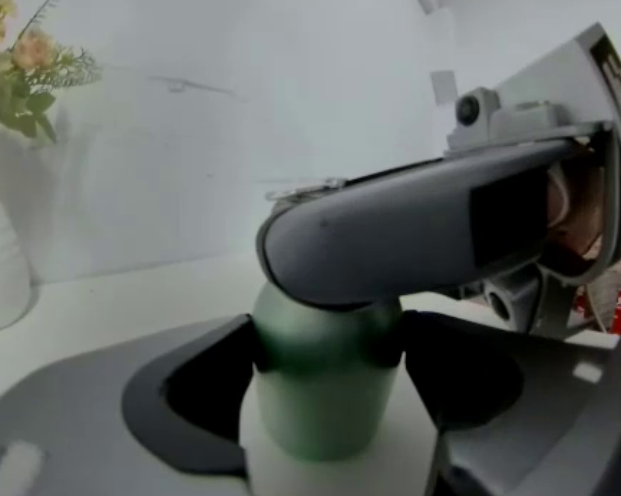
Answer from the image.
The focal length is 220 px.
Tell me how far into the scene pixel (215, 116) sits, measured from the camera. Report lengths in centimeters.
30.8 centimeters
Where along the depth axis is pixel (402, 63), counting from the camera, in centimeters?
69.9 centimeters
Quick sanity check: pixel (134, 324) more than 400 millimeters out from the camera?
no
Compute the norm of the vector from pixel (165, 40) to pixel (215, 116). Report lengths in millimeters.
152 millimeters
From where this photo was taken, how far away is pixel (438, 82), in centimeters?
97.9 centimeters
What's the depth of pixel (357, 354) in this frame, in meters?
0.090 meters
